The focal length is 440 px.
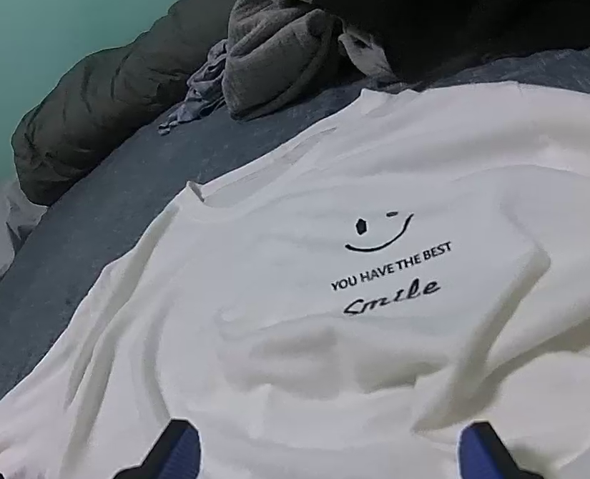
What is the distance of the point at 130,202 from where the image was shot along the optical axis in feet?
2.10

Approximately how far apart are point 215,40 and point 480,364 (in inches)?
33.42

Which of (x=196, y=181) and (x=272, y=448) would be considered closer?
(x=272, y=448)

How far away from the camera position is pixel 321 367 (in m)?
0.20

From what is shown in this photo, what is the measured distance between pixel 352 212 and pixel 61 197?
1100mm

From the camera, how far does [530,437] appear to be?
0.400 ft

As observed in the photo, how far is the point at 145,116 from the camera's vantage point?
955 mm

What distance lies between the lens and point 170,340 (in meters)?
0.29

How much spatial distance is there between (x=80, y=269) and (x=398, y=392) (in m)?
0.54

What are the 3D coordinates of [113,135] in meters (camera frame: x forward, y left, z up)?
(0.991, 0.441, 0.265)

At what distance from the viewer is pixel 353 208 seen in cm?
26.9

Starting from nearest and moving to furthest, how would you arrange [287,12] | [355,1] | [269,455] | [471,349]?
[471,349]
[269,455]
[355,1]
[287,12]

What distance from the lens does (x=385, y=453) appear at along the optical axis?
154 millimetres

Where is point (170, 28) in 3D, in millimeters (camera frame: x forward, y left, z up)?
(897, 286, 490)

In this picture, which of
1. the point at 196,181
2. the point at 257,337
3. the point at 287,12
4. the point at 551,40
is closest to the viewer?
the point at 257,337

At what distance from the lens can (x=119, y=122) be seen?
96.3cm

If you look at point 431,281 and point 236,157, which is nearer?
point 431,281

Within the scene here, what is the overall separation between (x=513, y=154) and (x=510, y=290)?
0.10 m

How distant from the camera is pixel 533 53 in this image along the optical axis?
311mm

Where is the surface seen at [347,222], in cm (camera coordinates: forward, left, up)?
(26.3, -3.1, 1.0)

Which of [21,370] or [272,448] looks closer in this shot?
[272,448]

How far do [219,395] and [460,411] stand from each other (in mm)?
137

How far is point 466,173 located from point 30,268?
0.92 meters
